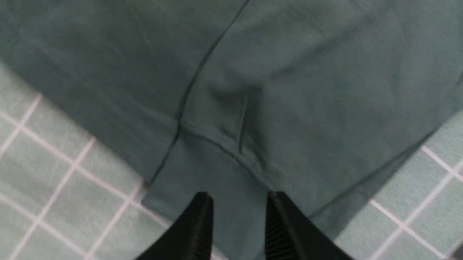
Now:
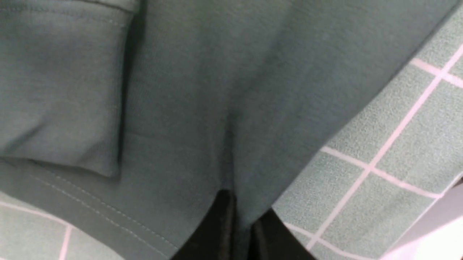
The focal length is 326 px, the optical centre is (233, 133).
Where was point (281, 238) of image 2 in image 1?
on the gripper
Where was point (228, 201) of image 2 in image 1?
on the gripper
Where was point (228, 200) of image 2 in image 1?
on the gripper
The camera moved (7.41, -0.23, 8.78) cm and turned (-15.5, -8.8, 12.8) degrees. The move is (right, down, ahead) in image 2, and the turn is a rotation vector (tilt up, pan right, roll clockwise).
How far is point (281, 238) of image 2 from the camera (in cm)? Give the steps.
Match in image 1: it moves with the camera, so can't triangulate
Estimated depth ≈ 8.3 cm
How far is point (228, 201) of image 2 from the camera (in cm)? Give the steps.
Match in image 1: it moves with the camera, so can't triangulate
Estimated depth ≈ 10.4 cm
